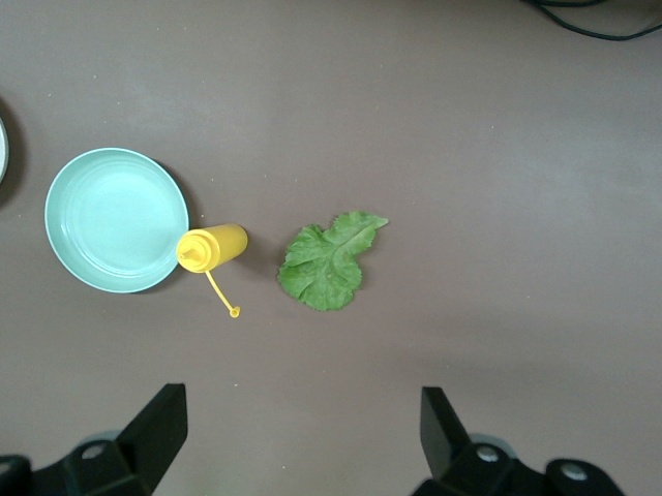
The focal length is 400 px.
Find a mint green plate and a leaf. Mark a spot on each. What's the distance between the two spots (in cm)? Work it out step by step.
Mint green plate: at (116, 214), depth ≈ 56.0 cm
Leaf: at (321, 273), depth ≈ 56.0 cm
Gap in the image plane ≈ 30.0 cm
Depth gap = 56.0 − 56.0 = 0.0 cm
Straight-line distance = √(gap in the image plane² + depth gap²) = √(30.0² + 0.0²) = 30.0 cm
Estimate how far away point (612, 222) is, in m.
0.553
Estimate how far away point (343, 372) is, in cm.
59.2
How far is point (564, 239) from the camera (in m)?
0.557
